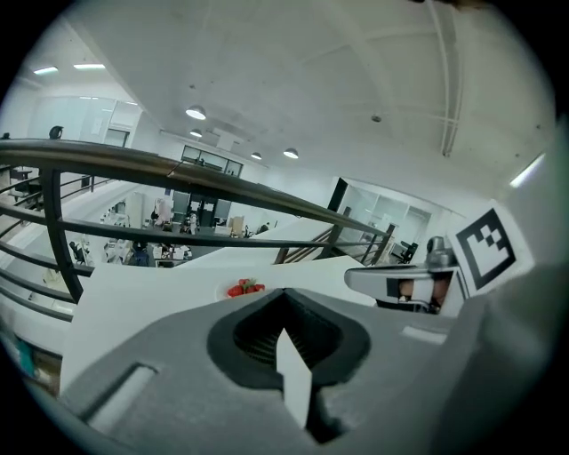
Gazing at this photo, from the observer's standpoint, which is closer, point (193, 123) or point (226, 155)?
point (193, 123)

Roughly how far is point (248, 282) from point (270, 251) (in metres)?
2.564

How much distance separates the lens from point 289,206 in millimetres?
575

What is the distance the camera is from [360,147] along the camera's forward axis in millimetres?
3673

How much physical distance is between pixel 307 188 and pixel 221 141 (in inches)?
174.41

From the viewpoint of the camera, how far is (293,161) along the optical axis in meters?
5.855

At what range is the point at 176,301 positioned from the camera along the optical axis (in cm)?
21.4

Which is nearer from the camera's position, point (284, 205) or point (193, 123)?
point (284, 205)

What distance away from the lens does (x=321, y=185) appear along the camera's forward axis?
5.365 m

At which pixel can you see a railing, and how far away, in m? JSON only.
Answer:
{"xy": [179, 170], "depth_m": 0.295}

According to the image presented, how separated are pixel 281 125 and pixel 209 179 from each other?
5388mm

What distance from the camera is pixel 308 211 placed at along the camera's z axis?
65.7cm

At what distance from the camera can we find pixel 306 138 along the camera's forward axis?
469.0cm

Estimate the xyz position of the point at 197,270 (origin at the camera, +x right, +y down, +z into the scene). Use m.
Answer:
(-0.237, 0.126, 0.323)

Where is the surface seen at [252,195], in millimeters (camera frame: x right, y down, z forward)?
(-108, -104, 455)

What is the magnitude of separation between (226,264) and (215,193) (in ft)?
6.784

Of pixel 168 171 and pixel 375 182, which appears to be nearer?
pixel 168 171

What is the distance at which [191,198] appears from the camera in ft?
20.550
